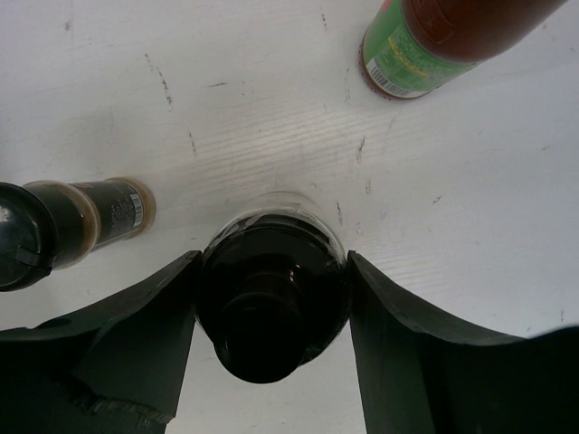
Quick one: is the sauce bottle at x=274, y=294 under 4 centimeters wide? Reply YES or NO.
NO.
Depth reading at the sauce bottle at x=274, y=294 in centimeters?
10.1 centimeters.
